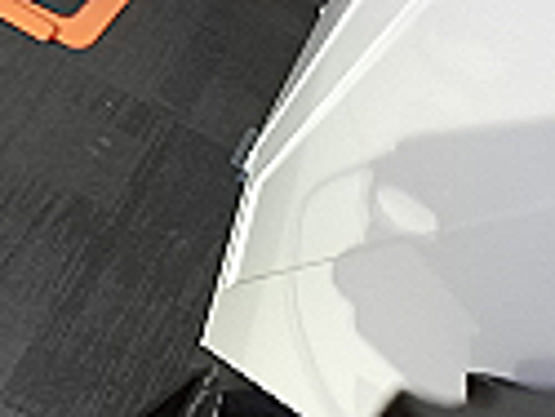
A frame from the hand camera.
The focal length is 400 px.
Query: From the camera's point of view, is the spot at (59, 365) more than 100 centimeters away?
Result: No
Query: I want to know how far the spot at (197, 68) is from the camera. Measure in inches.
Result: The spot at (197, 68) sits about 36.4 inches away.
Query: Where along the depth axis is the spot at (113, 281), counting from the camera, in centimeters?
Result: Approximately 77.0 centimeters.
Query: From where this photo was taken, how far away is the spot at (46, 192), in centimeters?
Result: 75.8 centimeters or so.
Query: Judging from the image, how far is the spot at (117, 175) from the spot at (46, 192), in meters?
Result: Straight line: 0.136 meters.
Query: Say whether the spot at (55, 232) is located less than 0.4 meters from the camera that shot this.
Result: No
